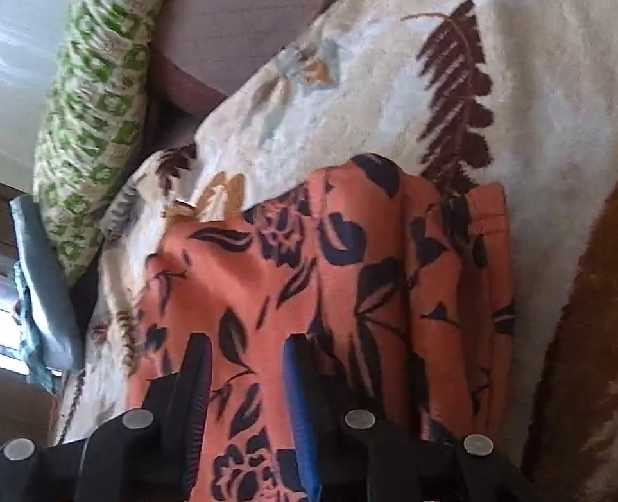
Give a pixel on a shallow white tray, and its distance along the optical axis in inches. No shallow white tray in this image
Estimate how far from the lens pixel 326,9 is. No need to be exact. Approx. 13 in
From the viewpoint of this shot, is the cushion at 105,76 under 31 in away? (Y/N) Y
